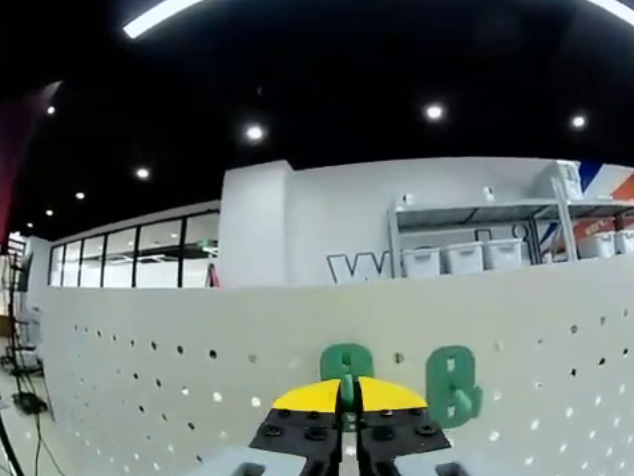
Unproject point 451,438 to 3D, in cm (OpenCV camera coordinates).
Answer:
(6.5, 10.2, 10.4)

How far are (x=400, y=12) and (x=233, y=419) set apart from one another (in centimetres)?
231.5

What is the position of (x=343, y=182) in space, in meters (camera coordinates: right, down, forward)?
(0.262, -0.557, 2.789)

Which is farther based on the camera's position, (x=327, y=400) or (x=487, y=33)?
(x=487, y=33)

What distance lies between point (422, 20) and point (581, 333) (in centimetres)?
229.5

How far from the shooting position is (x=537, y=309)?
0.108 metres

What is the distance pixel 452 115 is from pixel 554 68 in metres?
1.235

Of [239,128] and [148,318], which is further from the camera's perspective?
[239,128]

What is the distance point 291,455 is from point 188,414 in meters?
0.129

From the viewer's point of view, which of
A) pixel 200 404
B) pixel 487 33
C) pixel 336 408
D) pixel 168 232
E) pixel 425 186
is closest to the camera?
pixel 336 408

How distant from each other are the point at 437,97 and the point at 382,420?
2802 millimetres

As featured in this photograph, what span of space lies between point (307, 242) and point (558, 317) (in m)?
2.612

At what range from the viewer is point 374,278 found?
247.2 centimetres

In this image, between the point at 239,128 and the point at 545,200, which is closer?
the point at 545,200

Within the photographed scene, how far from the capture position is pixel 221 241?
265.2cm

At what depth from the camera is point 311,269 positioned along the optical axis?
2.630 metres

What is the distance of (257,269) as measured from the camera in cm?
249.4

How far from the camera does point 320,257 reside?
2637mm

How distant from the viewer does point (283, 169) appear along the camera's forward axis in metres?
2.718

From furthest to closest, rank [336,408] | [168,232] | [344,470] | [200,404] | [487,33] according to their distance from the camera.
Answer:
1. [168,232]
2. [487,33]
3. [200,404]
4. [344,470]
5. [336,408]

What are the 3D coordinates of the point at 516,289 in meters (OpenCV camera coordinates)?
(0.100, 0.025, 0.114)

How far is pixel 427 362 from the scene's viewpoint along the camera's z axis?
11.7 centimetres

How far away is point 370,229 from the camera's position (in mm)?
2598
